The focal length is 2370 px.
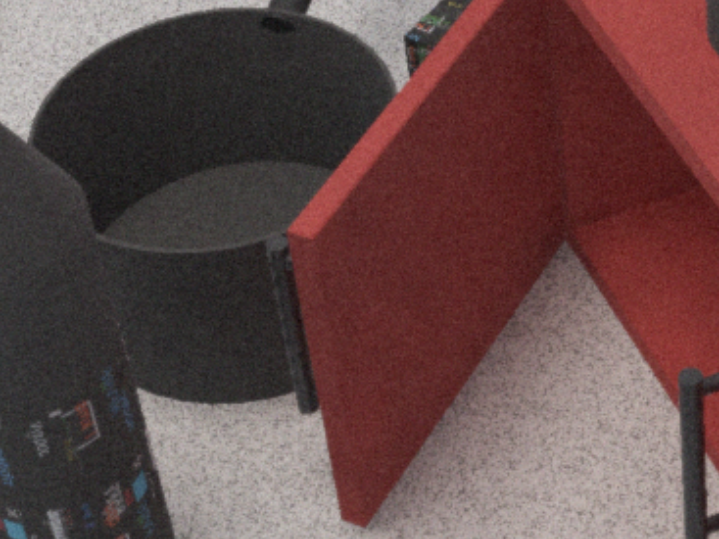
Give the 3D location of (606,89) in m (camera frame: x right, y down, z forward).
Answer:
(0.131, -0.096, 1.255)

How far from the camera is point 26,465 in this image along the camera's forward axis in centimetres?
108.9

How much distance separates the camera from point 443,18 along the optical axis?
1340 millimetres

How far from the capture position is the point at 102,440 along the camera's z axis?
1097 mm

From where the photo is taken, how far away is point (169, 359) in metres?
1.253

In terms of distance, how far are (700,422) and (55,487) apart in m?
0.298

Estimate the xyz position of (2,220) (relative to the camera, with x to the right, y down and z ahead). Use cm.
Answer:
(-15.1, -2.1, 100.7)

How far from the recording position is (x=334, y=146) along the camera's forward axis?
1.375 metres

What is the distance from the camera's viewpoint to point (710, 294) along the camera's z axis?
1265mm

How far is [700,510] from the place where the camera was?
3.556 feet

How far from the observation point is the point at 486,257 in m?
1.236

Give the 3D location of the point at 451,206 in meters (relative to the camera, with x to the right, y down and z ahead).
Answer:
(0.046, -0.031, 1.178)

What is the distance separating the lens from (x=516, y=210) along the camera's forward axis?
4.111 ft
